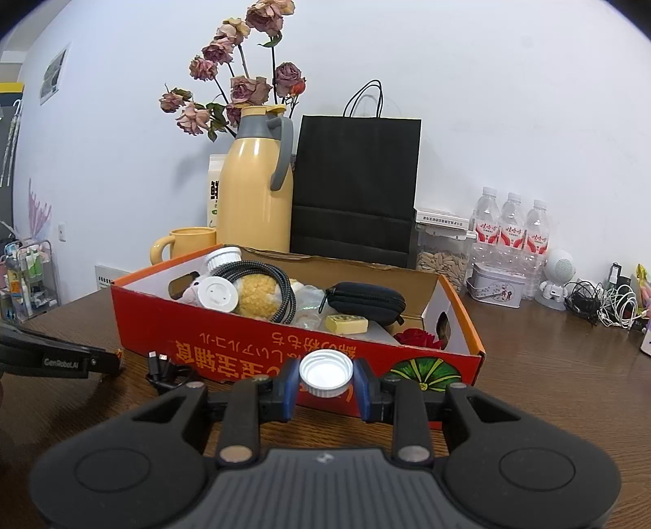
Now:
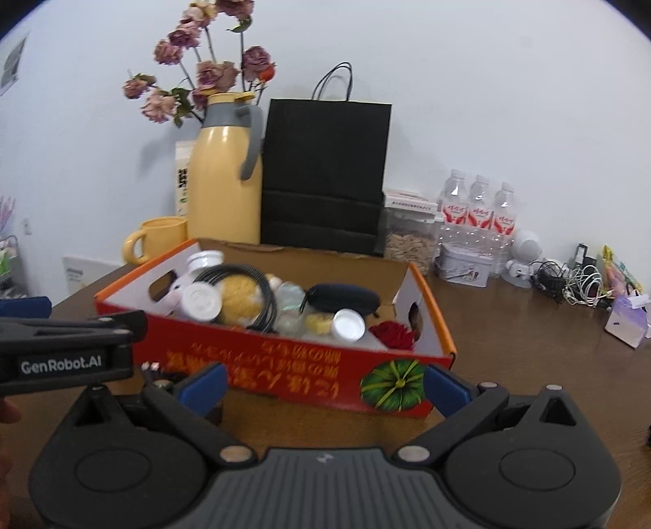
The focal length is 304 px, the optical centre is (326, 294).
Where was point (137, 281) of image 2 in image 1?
[156, 276]
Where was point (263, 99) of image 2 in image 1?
[294, 115]
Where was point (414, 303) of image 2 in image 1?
[442, 313]
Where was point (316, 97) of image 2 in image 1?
[347, 114]
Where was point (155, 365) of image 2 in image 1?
[163, 357]
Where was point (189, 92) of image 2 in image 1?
[224, 108]
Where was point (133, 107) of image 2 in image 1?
[169, 120]
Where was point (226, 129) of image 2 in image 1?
[258, 141]
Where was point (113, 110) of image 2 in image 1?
[150, 122]
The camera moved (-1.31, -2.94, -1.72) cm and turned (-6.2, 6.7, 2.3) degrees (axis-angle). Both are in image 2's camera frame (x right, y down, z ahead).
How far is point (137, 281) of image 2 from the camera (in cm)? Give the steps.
Same point in image 1: (156, 276)
Lens distortion: too large to triangulate
Depth by eye ≈ 29.2 cm
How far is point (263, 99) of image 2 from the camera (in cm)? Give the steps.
Same point in image 1: (294, 115)
Lens distortion: too large to triangulate
Depth by eye ≈ 60.5 cm
